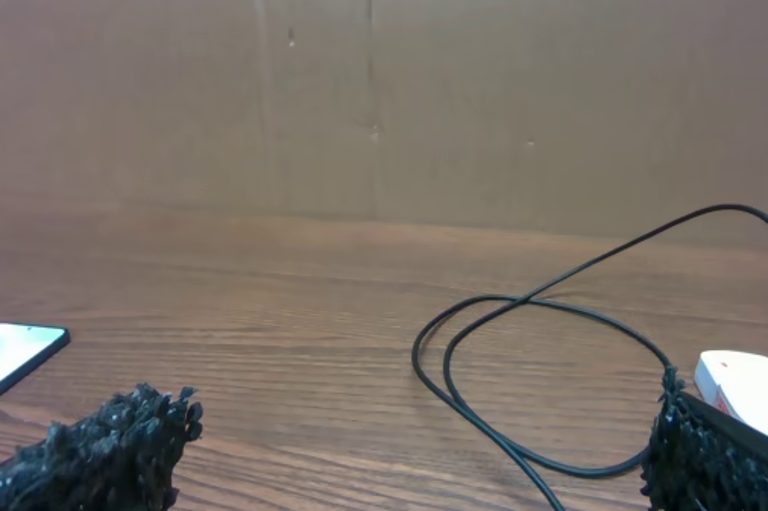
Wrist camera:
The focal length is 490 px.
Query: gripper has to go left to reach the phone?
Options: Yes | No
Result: Yes
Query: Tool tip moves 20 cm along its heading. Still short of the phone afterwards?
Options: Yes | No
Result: Yes
